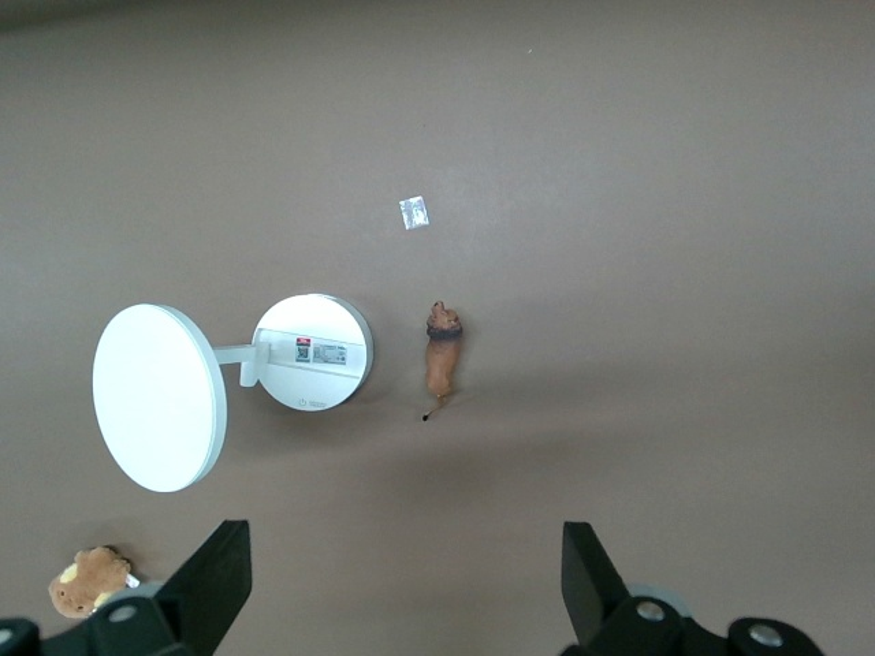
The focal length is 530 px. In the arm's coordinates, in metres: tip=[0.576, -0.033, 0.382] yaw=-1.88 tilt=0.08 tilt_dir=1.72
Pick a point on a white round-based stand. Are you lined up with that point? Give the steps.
White round-based stand: at (159, 386)
Spot straight below the gripper: (456, 354)
Offset right in the image ≈ -0.174 m
Offset up in the image ≈ 0.014 m (as if seen from straight overhead; perspective puts the point's pixel below the landing spot)
Image right, in the arm's axes = (cos(yaw), sin(yaw)) = (cos(-1.88), sin(-1.88)) = (-0.304, -0.953)
Image up, in the arm's axes = (-sin(yaw), cos(yaw)) = (0.953, -0.304)
Move = offset right * image right + offset up * image up = -0.174 * (-0.304, -0.953) + 0.014 * (0.953, -0.304) = (0.066, 0.162) m
New position = tip + move = (0.576, -0.033) + (0.066, 0.162) = (0.642, 0.129) m
Length of the move = sqrt(0.066^2 + 0.162^2) = 0.175 m
Lined up (within 0.02 m)? 0.175 >= 0.02, so no
